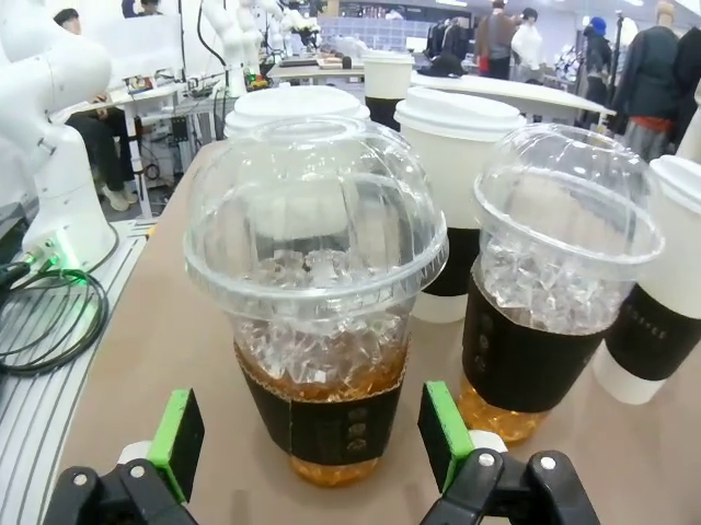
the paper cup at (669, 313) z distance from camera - 18.4 centimetres
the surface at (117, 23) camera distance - 155.8 centimetres
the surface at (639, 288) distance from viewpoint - 20.4 centimetres
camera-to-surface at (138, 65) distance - 175.9 centimetres
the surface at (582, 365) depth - 16.6 centimetres
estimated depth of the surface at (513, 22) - 418.3 centimetres
